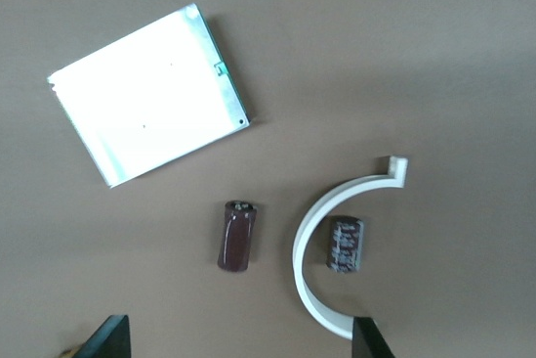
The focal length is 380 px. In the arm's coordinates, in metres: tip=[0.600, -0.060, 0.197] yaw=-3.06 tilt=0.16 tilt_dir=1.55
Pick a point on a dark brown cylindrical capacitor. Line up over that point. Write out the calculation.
Dark brown cylindrical capacitor: at (240, 213)
Where the gripper would land: (256, 212)
Offset right in the picture ≈ -0.014 m
Offset up in the picture ≈ 0.001 m
Picture right, in the arm's axes = (cos(yaw), sin(yaw)) = (cos(-3.06), sin(-3.06)) = (-0.997, -0.082)
Picture up, in the arm's axes = (-sin(yaw), cos(yaw)) = (0.082, -0.997)
Move = offset right × picture right + offset up × picture up = -0.014 × (-0.997, -0.082) + 0.001 × (0.082, -0.997) = (0.014, 0.000) m
New position = tip + move = (0.600, -0.060) + (0.014, 0.000) = (0.614, -0.060) m
Length of the move = √(0.014² + 0.000²) = 0.014 m
Lined up before the move (within 0.02 m)? 0.014 < 0.02, so yes
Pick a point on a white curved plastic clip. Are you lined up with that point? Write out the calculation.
White curved plastic clip: at (334, 321)
Where the gripper would land: (256, 212)
Offset right in the picture ≈ 0.074 m
Offset up in the picture ≈ -0.114 m
Picture right, in the arm's axes = (cos(yaw), sin(yaw)) = (cos(-3.06), sin(-3.06)) = (-0.997, -0.082)
Picture up, in the arm's axes = (-sin(yaw), cos(yaw)) = (0.082, -0.997)
Move = offset right × picture right + offset up × picture up = 0.074 × (-0.997, -0.082) + (-0.114) × (0.082, -0.997) = (-0.083, 0.108) m
New position = tip + move = (0.600, -0.060) + (-0.083, 0.108) = (0.517, 0.048) m
Length of the move = √((-0.083)² + 0.108²) = 0.136 m
Lined up (within 0.02 m)? 0.136 ≥ 0.02, so no
